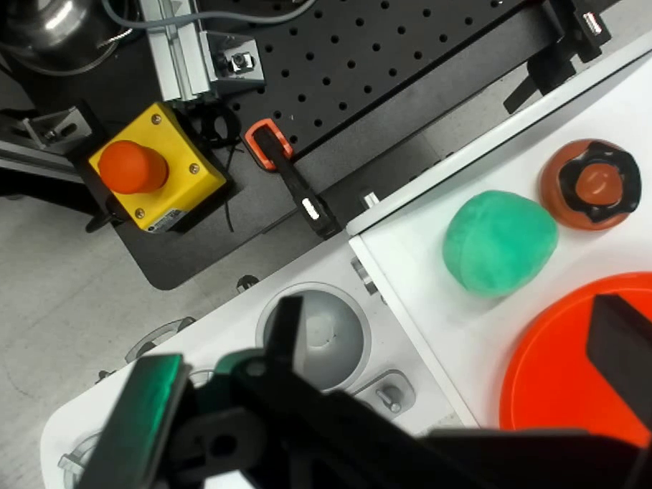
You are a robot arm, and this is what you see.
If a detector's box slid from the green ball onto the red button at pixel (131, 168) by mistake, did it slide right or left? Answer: Left.
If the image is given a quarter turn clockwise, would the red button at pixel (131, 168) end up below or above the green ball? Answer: Above.
